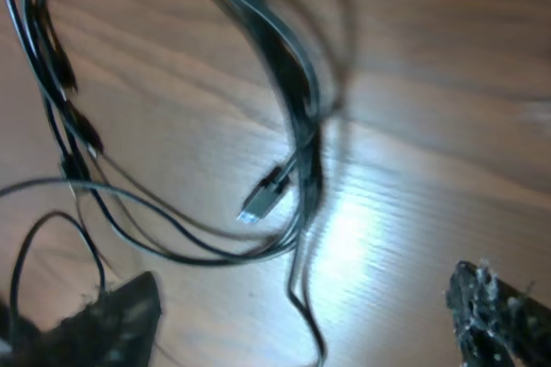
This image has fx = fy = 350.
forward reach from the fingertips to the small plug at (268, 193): 115 mm
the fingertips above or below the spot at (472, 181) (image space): Below
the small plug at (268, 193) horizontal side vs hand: Left
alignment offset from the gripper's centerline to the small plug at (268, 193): Left 18 mm, then down 27 mm
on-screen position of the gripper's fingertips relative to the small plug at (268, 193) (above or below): Below
